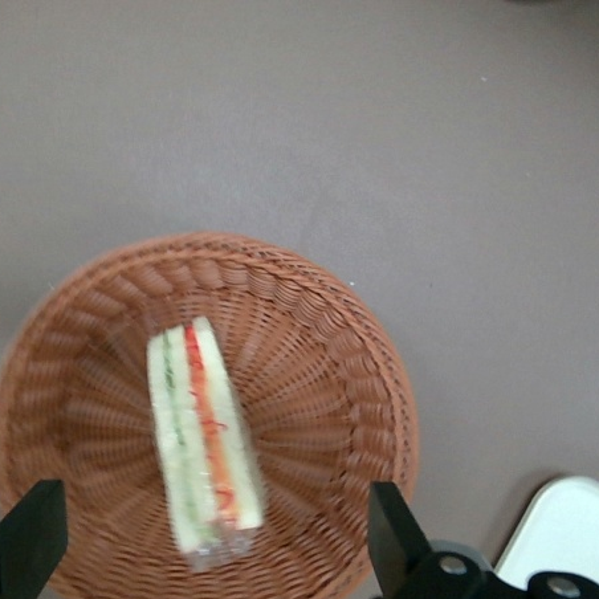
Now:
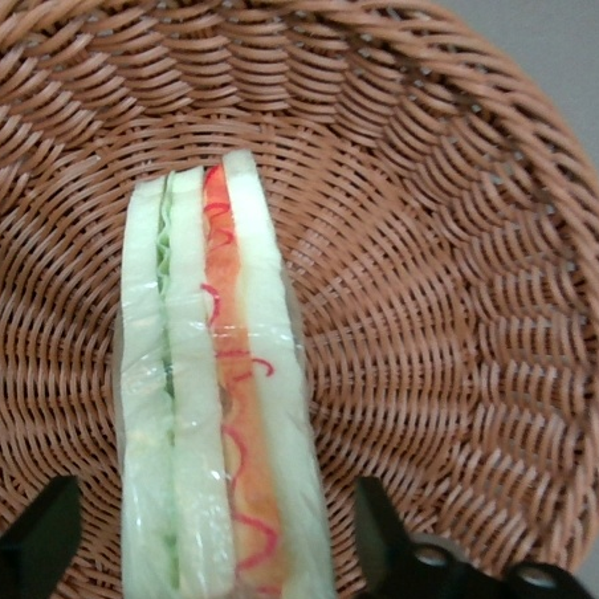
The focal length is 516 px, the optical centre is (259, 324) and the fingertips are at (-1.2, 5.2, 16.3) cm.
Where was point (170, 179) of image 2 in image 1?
[167, 335]
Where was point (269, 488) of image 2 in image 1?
[227, 477]
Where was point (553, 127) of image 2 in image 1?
[348, 296]
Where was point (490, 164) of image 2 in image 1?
[324, 309]
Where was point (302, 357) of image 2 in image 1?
[241, 419]
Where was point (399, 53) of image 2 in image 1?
[268, 271]
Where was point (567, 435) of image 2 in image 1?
[389, 439]
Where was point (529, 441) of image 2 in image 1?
[377, 445]
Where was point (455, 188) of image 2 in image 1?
[314, 318]
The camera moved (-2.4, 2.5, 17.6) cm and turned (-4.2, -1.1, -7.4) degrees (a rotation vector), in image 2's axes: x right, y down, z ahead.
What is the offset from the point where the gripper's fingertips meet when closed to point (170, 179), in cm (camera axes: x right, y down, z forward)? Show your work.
In image 1: (167, 335)
Lens distortion: small
Corrected for the turn = (167, 335) rotated by (4.2, 1.1, 7.4) degrees = (179, 286)
Disparity in y = 286 - 179 = 107 px
Pixels from centre = 286 - 324 = -38 px
Depth = (focal length · move down - pixels from centre · move ahead) / disparity = (516 · 2.5 - (-38) · 17.6) / 107 = (1290 - (-668.8)) / 107 = 1958.8 / 107 = 18.3 cm
Right of the camera = (x - centre x) · depth / focal length = (170 - 259) · 18.3 / 516 = -3.2 cm
Down from the camera = (y - centre y) · depth / focal length = (179 - 324) · 18.3 / 516 = -5.1 cm
Offset = (right, down, depth) - fingertips = (-3.2, -5.1, 18.3) - (-1.2, 5.2, 16.3) = (-2.0, -10.3, 2.0) cm
Would the fingertips close on that exact spot? no
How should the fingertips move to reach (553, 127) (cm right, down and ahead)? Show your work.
In image 1: (348, 296)
Lens distortion: small
Corrected for the turn = (348, 296) rotated by (4.2, 1.1, 7.4) degrees = (364, 270)
Disparity in x = 364 - 553 = -189 px
Pixels from centre = 364 - 259 = 105 px
Depth = (focal length · move right - pixels from centre · move ahead) / disparity = (516 · (-2.4) - 105 · 17.6) / (-189) = (-1238.4 - 1848) / (-189) = -3086.4 / (-189) = 16.3 cm
Right of the camera = (x - centre x) · depth / focal length = (553 - 259) · 16.3 / 516 = 9.3 cm
Down from the camera = (y - centre y) · depth / focal length = (127 - 324) · 16.3 / 516 = -6.2 cm
Offset = (right, down, depth) - fingertips = (9.3, -6.2, 16.3) - (-1.2, 5.2, 16.3) = (10.5, -11.4, 0.0) cm
Would the fingertips close on that exact spot? no
